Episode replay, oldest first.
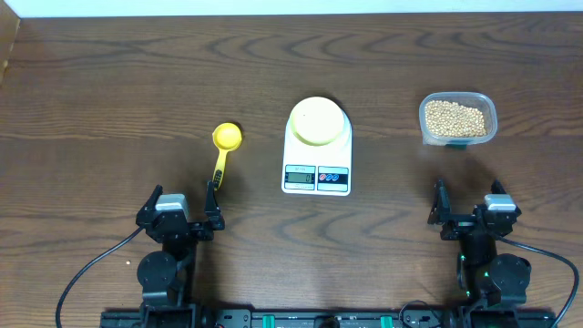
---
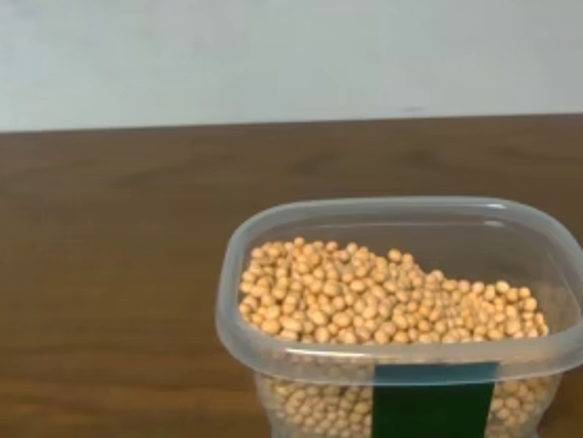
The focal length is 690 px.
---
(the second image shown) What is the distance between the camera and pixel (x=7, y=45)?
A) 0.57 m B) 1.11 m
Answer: A
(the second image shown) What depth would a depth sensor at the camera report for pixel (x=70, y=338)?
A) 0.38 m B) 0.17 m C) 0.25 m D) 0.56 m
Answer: A
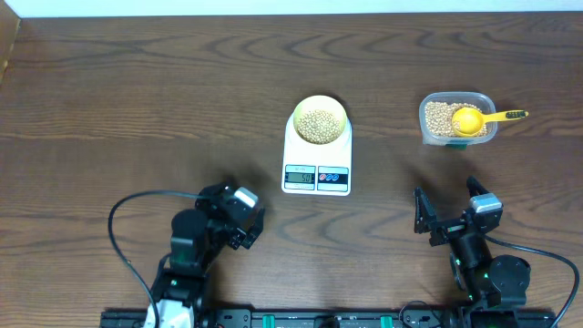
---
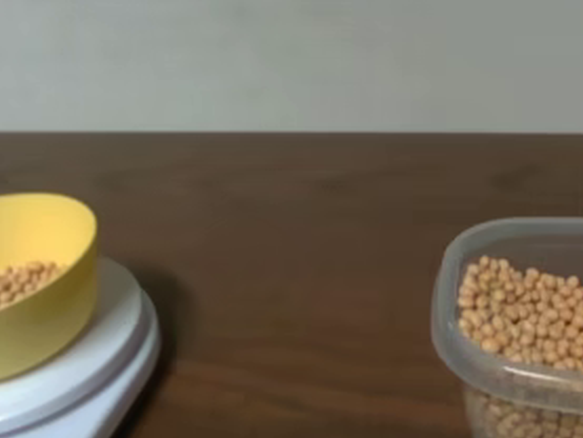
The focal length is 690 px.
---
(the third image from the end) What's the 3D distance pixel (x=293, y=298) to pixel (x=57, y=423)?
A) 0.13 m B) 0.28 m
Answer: A
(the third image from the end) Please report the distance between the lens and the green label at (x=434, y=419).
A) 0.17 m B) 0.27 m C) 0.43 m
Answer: B
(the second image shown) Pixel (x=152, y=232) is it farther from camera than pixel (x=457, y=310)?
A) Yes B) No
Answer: A
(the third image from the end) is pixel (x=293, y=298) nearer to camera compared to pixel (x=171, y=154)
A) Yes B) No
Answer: A
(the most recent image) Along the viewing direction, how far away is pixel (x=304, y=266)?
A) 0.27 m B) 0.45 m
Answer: B
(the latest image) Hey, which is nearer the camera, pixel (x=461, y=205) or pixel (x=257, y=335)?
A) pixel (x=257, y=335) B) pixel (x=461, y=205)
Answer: A
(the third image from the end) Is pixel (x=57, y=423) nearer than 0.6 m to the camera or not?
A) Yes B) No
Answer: A
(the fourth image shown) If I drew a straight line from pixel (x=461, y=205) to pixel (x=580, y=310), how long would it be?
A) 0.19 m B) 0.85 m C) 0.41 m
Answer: A
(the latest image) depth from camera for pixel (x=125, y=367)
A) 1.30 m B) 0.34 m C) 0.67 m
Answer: B
